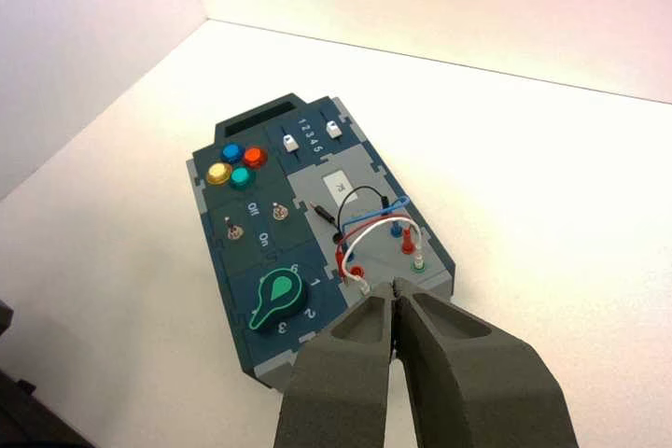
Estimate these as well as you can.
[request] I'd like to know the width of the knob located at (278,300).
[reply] 5.1 cm
